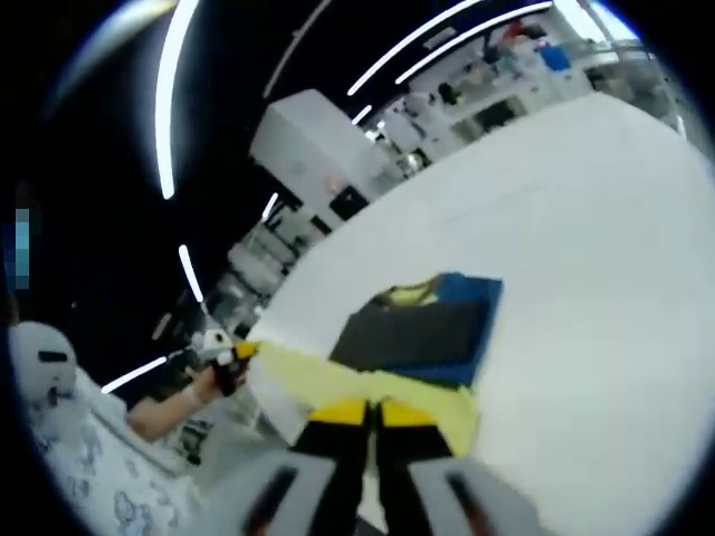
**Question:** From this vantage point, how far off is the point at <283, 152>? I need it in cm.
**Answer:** 264.8 cm.

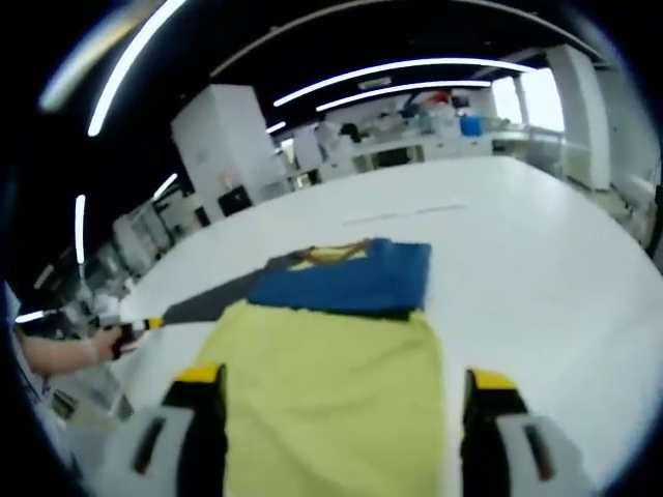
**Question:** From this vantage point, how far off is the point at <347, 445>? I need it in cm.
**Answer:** 13.7 cm.

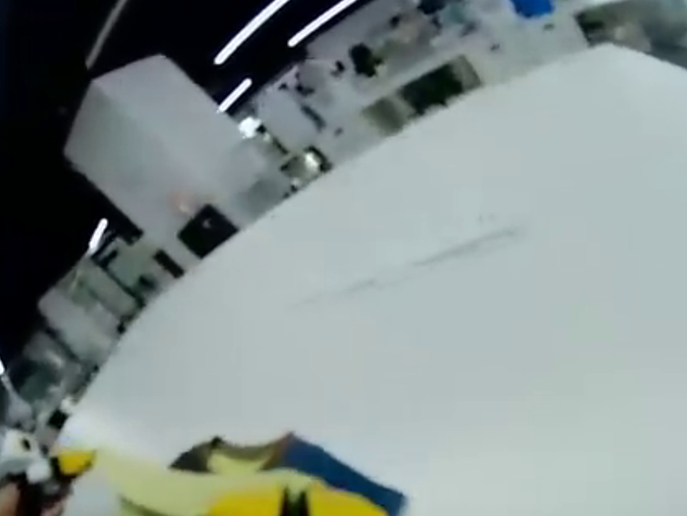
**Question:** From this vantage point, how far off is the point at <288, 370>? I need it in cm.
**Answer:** 35.6 cm.

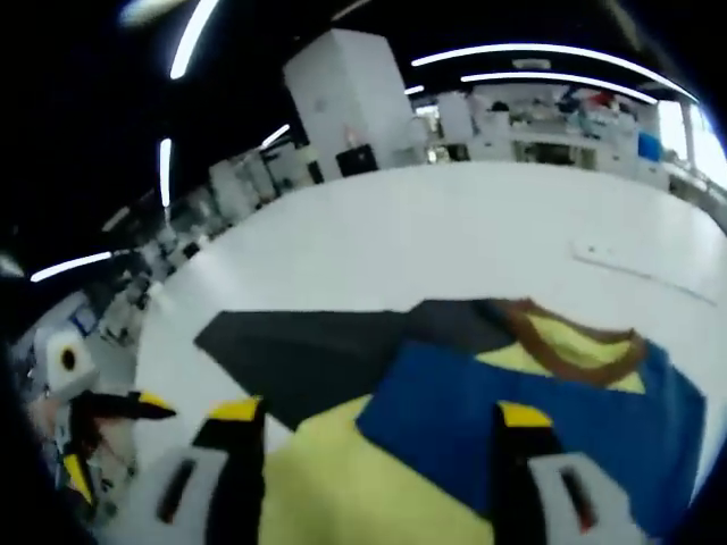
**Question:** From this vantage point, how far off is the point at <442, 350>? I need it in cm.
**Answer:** 18.7 cm.

